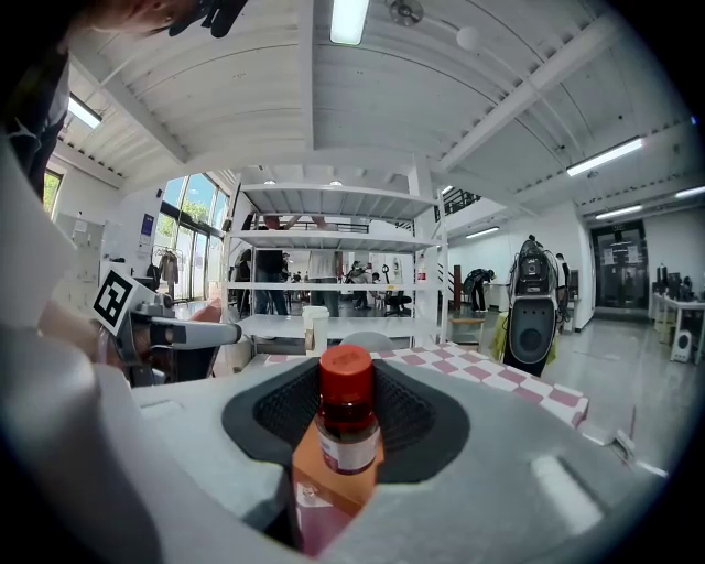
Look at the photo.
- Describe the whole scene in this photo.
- A gripper with dark, textured fingers is around a small bottle with a red cap, above a table with a pink and white checkered cover. Behind it are white metal shelves and a large, bright room with windows on the left. Several people and various pieces of equipment are in the background.
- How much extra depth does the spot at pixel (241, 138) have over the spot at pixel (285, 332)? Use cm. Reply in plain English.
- Roughly 31 cm.
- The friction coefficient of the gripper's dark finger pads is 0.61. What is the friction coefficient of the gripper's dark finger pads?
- The friction coefficient of the gripper's dark finger pads is 0.61.
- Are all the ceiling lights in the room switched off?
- No, several of the ceiling lights are on.
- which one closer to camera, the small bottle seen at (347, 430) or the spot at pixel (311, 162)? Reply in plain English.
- That's the small bottle seen at (347, 430).
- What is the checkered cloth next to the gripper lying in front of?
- The checkered cloth is in front of the white metal shelving unit.
